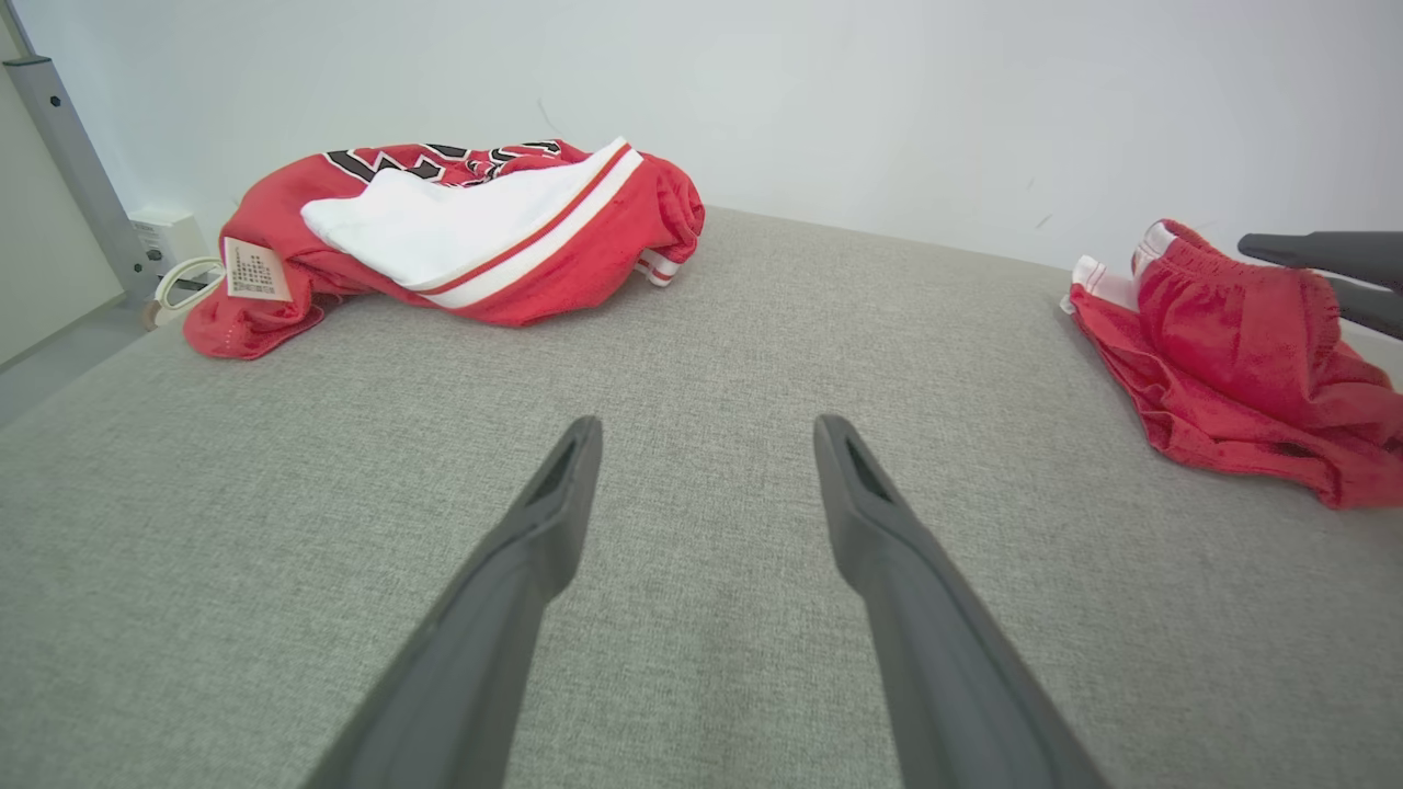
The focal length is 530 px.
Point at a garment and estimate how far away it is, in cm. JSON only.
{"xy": [499, 233], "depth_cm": 24.4}
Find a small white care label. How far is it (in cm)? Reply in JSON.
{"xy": [255, 277], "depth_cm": 22.6}
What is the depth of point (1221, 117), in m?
0.482
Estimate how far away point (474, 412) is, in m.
0.211
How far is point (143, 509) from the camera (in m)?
0.173
